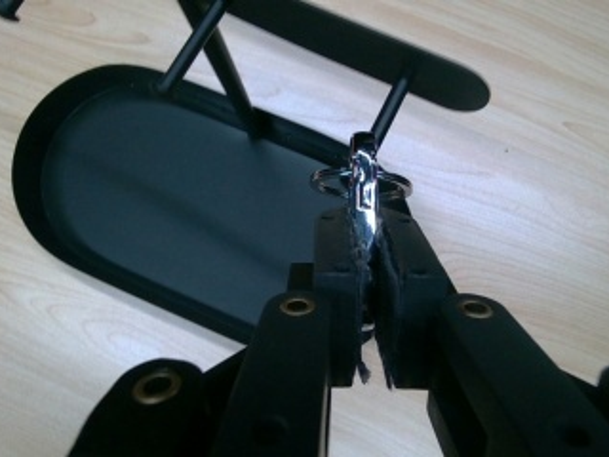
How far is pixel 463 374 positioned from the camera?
6.2 cm

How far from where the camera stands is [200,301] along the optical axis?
1.023 ft

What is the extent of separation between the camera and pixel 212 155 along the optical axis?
32.6 cm

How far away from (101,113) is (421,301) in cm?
33.4

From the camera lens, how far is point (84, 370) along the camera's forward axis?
312 mm

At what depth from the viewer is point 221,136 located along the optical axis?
32.7cm

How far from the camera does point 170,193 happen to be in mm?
325

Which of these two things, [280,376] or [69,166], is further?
[69,166]

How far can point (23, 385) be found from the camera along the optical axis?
31.4 cm

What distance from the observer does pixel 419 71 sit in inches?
4.85

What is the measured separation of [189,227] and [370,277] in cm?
24.8

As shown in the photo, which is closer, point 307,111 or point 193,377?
point 193,377

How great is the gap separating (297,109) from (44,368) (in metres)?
0.272

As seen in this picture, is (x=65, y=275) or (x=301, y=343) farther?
(x=65, y=275)

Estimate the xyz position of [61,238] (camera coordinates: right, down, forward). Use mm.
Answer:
(-185, 8, 326)

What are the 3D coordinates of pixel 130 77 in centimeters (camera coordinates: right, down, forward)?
(-13.0, -11.4, 31.7)

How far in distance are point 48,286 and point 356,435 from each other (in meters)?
0.254
